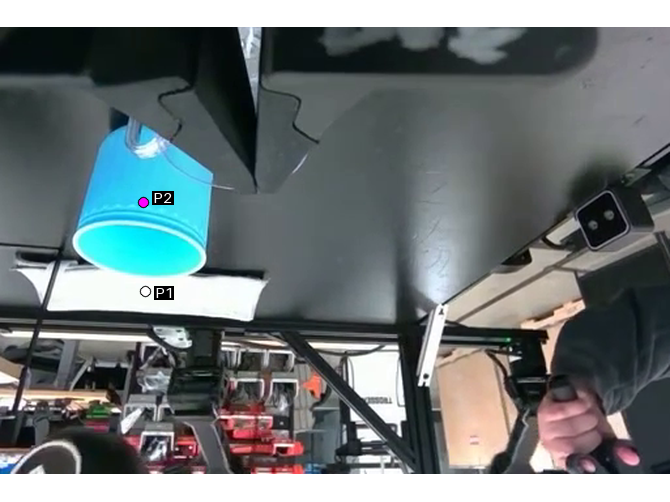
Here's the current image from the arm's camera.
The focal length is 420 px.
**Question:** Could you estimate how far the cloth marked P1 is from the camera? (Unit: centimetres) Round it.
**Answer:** 58 cm

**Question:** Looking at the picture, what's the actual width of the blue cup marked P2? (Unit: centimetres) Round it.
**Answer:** 8 cm

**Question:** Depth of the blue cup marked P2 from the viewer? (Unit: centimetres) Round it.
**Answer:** 26 cm

